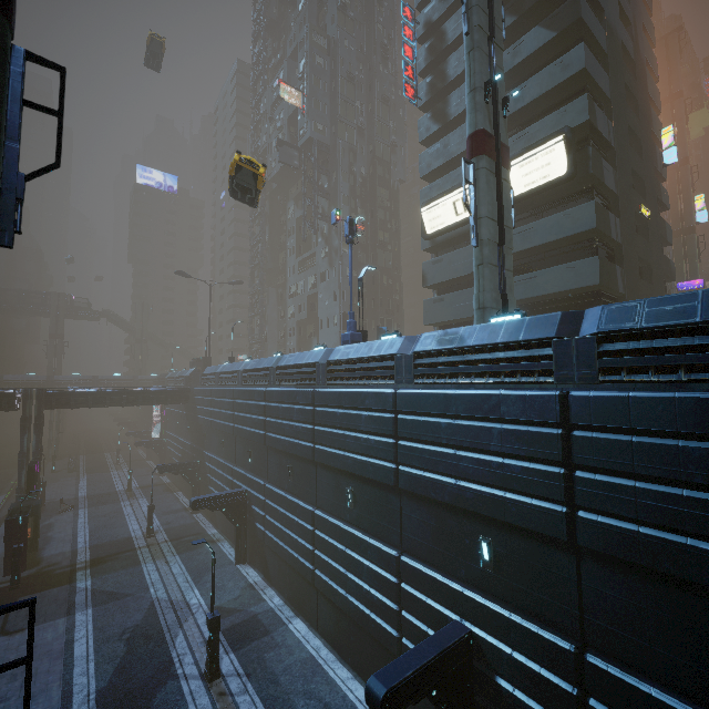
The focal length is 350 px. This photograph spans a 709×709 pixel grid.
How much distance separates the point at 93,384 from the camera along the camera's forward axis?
61.3m

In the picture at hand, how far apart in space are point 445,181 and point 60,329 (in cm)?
7569

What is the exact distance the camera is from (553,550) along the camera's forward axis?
29.4ft

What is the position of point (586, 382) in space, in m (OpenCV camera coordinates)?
(5.70, 0.69, 8.70)

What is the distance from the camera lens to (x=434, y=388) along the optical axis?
12.4m

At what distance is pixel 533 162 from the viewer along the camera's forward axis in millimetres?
20641

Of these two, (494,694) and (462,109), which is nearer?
(494,694)

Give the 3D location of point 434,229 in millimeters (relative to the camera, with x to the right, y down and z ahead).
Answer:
(6103, -9470, 26938)

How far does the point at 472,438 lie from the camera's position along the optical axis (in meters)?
10.7

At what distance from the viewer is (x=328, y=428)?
56.2 ft

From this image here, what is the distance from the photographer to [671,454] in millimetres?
7078

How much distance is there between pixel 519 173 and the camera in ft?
70.2

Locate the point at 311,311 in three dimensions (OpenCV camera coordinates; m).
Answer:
(-5.82, -5.82, 48.34)

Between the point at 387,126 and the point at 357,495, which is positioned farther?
the point at 387,126

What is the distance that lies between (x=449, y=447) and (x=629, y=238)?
20.1m

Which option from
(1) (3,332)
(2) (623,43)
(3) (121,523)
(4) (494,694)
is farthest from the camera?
(1) (3,332)

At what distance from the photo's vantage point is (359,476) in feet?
50.0

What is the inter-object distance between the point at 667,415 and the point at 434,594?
28.7 ft

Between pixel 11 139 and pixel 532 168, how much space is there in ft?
76.0

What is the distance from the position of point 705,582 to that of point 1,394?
42.8m

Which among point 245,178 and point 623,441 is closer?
point 623,441

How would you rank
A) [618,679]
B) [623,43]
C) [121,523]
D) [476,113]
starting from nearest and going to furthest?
[618,679]
[476,113]
[623,43]
[121,523]

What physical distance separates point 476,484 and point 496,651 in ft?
14.5
